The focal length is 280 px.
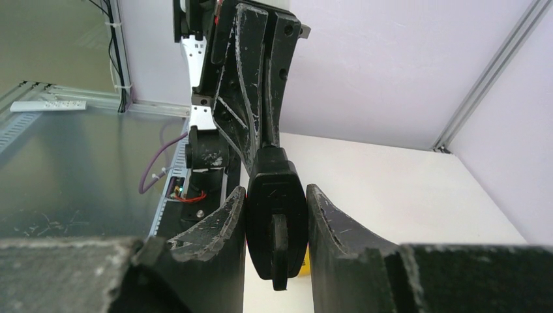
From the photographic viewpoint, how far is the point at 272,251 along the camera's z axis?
4.61 inches

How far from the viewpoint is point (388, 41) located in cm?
74.1

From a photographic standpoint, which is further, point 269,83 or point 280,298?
point 280,298

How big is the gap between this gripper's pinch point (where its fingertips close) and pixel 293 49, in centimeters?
11.9

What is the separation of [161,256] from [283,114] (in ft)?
2.753

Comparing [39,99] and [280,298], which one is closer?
[280,298]

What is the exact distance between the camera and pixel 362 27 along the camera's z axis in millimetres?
713

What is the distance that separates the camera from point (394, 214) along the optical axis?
0.657 meters

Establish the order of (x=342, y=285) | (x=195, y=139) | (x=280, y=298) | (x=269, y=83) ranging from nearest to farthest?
(x=342, y=285), (x=269, y=83), (x=280, y=298), (x=195, y=139)

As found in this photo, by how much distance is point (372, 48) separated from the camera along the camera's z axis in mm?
751

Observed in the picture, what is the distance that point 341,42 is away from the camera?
28.98 inches

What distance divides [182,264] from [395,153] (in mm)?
889

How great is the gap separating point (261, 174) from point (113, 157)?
2.029 ft

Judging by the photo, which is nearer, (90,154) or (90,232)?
(90,232)

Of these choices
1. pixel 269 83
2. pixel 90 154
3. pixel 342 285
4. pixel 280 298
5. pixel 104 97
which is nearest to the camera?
pixel 342 285

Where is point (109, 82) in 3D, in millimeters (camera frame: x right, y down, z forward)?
(-512, -225, 842)

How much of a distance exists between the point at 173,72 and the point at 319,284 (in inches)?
29.97

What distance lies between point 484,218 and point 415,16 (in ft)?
1.776

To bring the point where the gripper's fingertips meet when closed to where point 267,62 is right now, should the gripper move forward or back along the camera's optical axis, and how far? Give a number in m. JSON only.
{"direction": "forward", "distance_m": 0.059}

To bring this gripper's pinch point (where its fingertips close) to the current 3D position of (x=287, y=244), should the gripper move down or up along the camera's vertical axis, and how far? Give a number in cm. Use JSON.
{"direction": "down", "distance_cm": 1.9}

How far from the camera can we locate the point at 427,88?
0.842 metres

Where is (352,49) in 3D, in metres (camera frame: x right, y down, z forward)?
(0.197, -0.288, 0.749)

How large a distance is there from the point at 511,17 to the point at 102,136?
107.1 cm

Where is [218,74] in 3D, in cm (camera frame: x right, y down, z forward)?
(-5.0, -6.9, 23.5)

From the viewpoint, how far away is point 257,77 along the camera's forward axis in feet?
0.673

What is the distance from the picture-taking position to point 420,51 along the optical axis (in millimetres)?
766

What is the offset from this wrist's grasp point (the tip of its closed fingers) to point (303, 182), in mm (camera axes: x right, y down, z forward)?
(61, 43, 532)
